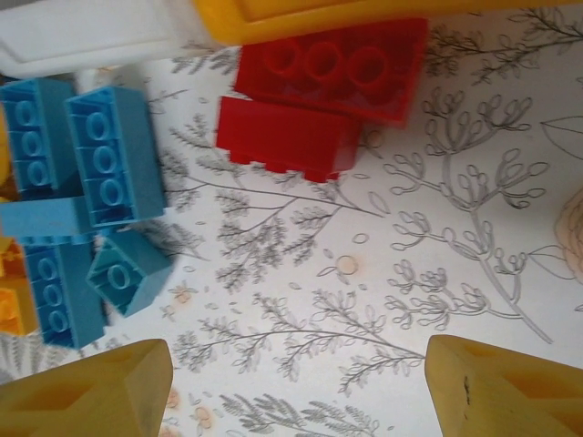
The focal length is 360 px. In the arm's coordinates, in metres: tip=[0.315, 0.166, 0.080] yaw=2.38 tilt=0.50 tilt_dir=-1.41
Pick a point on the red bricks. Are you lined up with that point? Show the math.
Red bricks: at (319, 90)
Spot straight below the gripper: (359, 278)
Error right in the image ≈ -0.010 m
Error up in the image ≈ 0.075 m
Image right, in the arm's axes = (cos(yaw), sin(yaw)) = (cos(2.38), sin(2.38)) = (-0.724, 0.690)
Image up, in the arm's axes = (-sin(yaw), cos(yaw)) = (-0.690, -0.724)
Move = error right * image right + error up * image up = -0.010 * (-0.724, 0.690) + 0.075 * (-0.690, -0.724) = (-0.045, -0.061) m
New position = tip + move = (0.315, 0.166) + (-0.045, -0.061) = (0.270, 0.105) m
Length of the move = sqrt((-0.045)^2 + (-0.061)^2) = 0.076 m
Lined up (within 0.02 m)? 0.076 >= 0.02, so no
